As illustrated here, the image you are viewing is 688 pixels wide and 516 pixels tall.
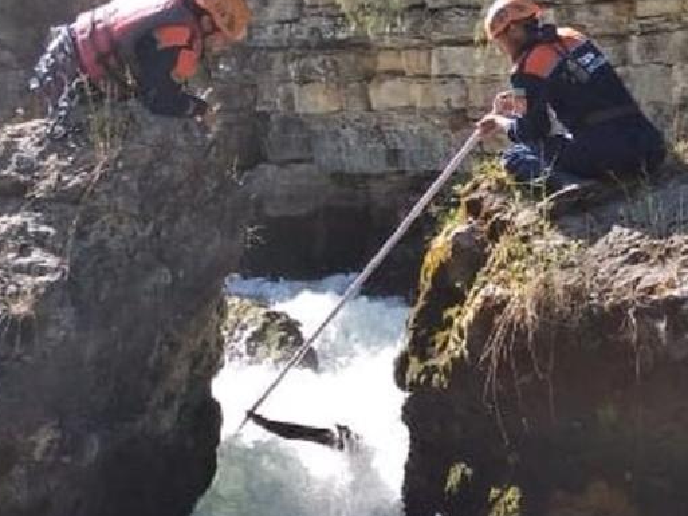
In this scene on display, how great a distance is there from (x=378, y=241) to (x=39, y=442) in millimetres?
7546

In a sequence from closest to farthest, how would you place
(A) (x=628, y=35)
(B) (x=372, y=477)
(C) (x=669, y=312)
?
(C) (x=669, y=312)
(B) (x=372, y=477)
(A) (x=628, y=35)

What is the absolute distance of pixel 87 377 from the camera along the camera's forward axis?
6267 millimetres

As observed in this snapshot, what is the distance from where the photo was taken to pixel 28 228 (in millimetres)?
6492

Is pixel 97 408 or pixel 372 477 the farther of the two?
pixel 372 477

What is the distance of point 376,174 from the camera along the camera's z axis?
13.3 m

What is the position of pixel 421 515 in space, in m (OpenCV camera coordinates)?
(0.33, 1.10, 7.11)

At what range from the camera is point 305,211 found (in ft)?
44.7

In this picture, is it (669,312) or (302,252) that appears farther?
(302,252)

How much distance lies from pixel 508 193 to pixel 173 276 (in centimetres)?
150

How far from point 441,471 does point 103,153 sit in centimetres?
193

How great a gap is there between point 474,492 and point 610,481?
1.99 feet

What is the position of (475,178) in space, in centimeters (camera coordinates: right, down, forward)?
(58, -35, 745)

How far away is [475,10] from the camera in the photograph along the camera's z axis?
12.3 meters

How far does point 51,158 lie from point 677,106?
5.76 m

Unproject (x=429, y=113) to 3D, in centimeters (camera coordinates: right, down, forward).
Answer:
(65, -109, 1272)

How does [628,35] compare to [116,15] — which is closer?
[116,15]

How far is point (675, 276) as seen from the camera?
6296 mm

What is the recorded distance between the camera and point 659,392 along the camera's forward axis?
20.7ft

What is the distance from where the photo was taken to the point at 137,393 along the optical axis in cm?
655

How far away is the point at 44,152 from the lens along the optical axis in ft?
22.2

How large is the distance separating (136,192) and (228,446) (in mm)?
1761

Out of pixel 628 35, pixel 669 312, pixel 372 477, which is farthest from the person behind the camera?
pixel 628 35
